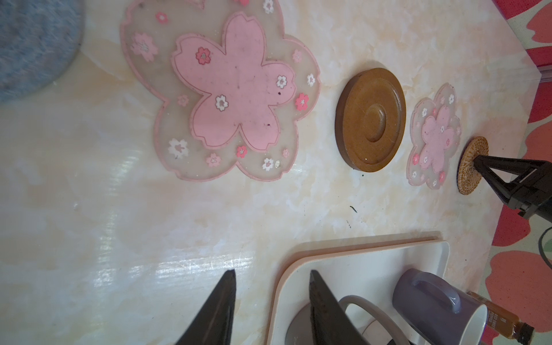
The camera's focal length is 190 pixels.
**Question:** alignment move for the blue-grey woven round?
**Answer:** left: 4.7 inches; up: 4.3 inches

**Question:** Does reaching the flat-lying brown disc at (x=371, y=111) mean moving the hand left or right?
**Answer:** right

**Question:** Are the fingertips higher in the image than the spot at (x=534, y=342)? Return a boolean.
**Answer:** true

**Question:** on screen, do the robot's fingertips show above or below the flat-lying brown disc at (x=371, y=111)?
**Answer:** below

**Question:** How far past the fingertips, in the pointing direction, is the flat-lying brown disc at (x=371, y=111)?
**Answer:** 6.5 inches

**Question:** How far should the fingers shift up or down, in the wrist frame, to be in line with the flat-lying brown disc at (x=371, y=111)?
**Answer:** up: 1.7 inches

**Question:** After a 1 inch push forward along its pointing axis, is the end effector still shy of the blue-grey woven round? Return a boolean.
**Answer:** true

